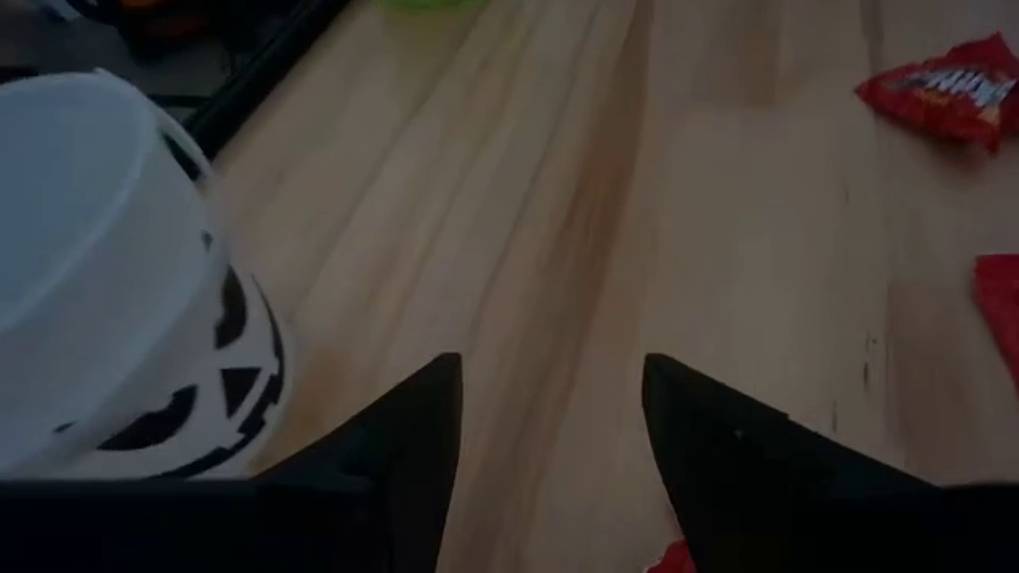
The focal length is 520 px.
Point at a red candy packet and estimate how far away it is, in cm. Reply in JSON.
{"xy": [949, 93], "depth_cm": 23.4}
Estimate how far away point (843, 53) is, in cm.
28.8
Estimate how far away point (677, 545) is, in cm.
16.3
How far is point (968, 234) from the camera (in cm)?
21.1
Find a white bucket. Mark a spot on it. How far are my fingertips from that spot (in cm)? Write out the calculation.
Where the fingertips would meet: at (561, 381), depth ≈ 11.0 cm
White bucket: at (112, 244), depth ≈ 13.3 cm
Forward = object depth - fingertip depth = 13.3 - 11.0 = 2.3 cm
Right of the fingertips ≈ -11.4 cm
Down from the fingertips ≈ -3.1 cm
Straight-line distance = sqrt(forward^2 + right^2 + down^2) = sqrt(2.3^2 + (-11.4)^2 + (-3.1)^2) = 12.0 cm
